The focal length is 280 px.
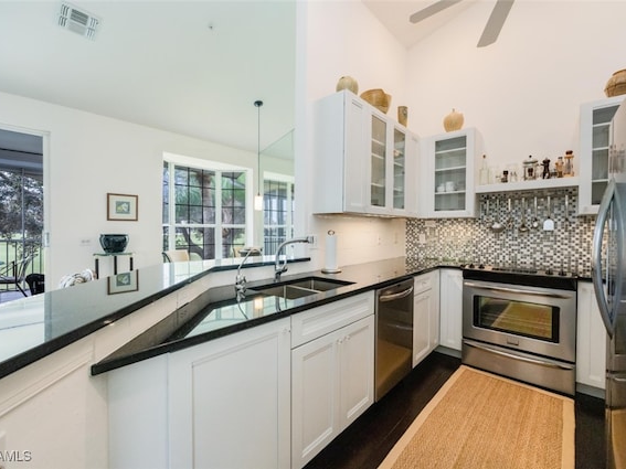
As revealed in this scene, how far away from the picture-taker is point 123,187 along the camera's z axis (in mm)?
4378

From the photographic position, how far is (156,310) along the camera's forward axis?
3.73ft

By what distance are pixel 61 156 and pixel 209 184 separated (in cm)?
244

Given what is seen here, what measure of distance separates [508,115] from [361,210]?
2122 mm

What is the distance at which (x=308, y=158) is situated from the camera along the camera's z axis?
234 centimetres

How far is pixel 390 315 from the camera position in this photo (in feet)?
6.73

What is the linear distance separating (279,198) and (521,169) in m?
4.61

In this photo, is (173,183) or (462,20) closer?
(462,20)

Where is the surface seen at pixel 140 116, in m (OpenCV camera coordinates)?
(-2.65, -1.81, 4.26)

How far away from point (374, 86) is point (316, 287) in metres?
2.42

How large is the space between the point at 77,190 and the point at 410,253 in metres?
4.70

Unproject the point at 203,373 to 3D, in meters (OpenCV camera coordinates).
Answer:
(-0.40, 0.50, 1.01)

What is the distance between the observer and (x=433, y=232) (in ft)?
11.5

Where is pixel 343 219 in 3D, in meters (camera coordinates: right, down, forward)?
(0.30, -0.15, 2.74)

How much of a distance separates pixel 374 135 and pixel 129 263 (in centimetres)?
417

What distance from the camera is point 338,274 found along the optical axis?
90.4 inches

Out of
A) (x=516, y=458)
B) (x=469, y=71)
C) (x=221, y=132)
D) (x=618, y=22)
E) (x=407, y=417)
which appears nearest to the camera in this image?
(x=516, y=458)

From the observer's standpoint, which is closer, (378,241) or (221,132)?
(378,241)

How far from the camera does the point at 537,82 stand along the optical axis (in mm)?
2907

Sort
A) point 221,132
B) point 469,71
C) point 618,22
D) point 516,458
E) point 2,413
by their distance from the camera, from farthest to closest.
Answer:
1. point 221,132
2. point 469,71
3. point 618,22
4. point 516,458
5. point 2,413

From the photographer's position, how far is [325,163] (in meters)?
2.33

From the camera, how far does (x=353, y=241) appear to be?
2881 mm
